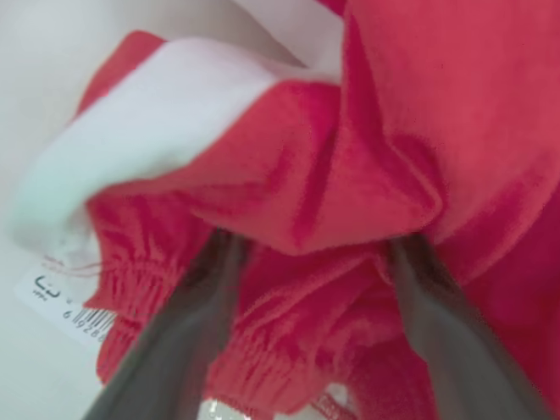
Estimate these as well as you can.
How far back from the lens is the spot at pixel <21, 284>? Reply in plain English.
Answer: Depth: 14.0 centimeters.
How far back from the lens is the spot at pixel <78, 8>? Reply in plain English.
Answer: Depth: 12.5 centimeters.
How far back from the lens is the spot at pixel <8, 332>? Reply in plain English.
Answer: Depth: 14.3 centimeters.
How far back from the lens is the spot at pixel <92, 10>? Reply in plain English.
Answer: Depth: 12.6 centimeters.
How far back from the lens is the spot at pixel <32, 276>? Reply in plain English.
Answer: Depth: 14.0 centimeters.
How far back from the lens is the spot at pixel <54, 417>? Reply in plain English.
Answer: Depth: 15.2 centimeters.
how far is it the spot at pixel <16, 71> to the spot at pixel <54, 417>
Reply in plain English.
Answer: It comes to 11.3 centimeters.
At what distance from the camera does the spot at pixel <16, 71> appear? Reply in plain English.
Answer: 12.5 centimeters, roughly.
